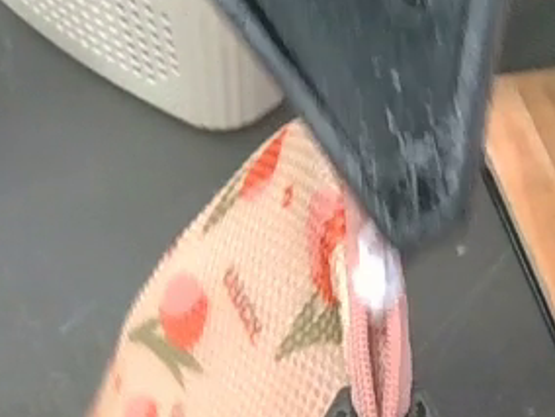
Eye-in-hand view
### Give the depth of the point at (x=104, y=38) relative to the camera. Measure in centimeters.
50.3 centimeters.

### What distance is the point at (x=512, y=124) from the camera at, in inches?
20.6 inches.

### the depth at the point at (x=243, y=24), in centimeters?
11.3 centimeters.

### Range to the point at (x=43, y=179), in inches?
20.1 inches.

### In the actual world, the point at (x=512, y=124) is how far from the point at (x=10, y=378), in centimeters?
35.4 centimeters.

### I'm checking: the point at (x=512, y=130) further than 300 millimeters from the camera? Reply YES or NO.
YES.

